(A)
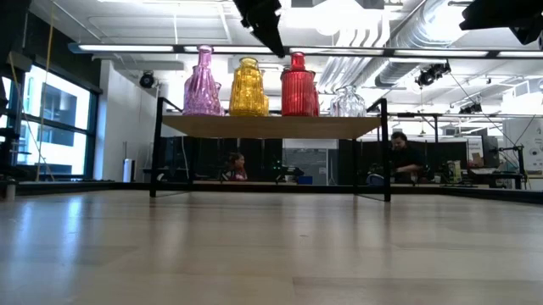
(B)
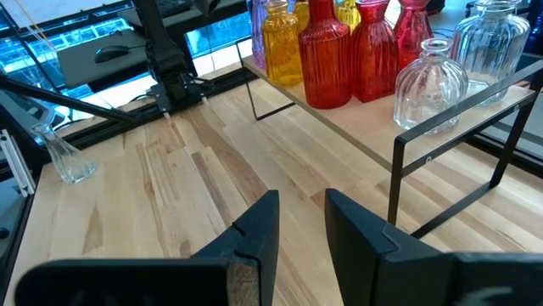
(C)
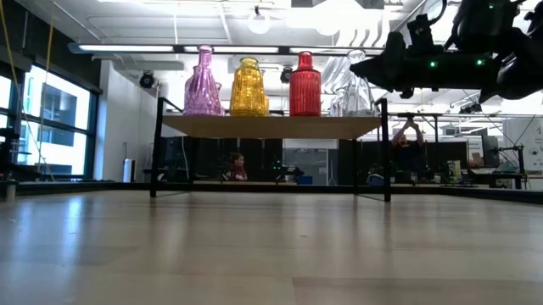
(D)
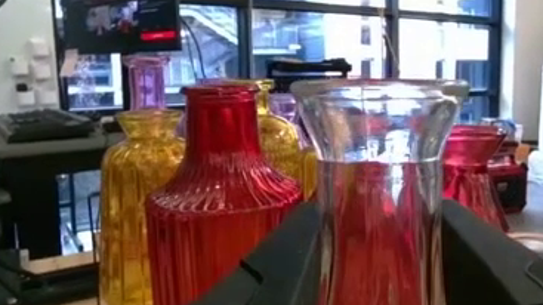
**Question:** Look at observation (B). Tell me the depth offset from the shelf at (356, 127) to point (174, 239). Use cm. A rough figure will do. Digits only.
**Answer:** 11

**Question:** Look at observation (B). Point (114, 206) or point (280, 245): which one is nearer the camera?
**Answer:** point (280, 245)

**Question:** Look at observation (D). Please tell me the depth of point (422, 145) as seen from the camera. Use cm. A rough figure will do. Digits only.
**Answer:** 9

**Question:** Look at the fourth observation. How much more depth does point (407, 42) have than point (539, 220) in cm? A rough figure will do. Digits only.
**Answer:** 96

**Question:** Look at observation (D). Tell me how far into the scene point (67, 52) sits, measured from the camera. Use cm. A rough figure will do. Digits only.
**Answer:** 147

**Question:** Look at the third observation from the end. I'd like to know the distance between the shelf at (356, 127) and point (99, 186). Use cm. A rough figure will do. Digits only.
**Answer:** 52

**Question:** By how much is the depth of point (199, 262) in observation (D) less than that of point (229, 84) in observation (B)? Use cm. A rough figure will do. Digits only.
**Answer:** 63

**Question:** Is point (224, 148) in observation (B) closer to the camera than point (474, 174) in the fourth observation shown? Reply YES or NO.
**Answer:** NO.

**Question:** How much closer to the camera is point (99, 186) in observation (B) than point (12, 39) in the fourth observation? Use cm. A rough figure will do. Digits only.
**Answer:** 252

